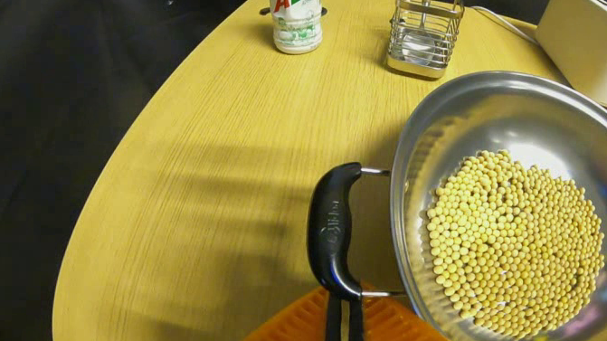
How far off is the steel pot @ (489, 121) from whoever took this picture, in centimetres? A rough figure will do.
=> 21 cm.
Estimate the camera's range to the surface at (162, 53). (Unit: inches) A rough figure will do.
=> 25 in.
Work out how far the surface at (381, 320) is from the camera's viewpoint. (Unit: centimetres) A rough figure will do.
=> 10 cm.
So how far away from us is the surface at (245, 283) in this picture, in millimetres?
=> 182 mm.
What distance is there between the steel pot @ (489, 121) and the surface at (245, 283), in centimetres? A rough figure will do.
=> 24 cm.
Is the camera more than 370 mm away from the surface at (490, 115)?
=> No.
